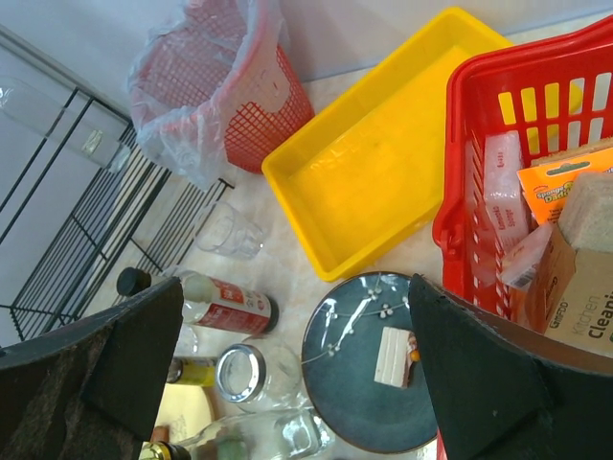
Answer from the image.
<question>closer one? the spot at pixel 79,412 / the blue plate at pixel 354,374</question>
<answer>the spot at pixel 79,412</answer>
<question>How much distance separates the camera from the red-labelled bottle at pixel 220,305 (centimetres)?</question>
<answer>47.1cm</answer>
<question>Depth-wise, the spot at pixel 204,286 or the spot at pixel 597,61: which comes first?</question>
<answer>the spot at pixel 597,61</answer>
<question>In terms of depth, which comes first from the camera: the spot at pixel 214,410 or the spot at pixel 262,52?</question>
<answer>the spot at pixel 262,52</answer>
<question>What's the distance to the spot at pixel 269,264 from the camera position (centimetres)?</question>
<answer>62.0cm</answer>
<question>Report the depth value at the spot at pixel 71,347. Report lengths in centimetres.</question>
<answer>7.8cm</answer>
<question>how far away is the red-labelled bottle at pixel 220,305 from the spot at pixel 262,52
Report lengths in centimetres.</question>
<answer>32.7cm</answer>
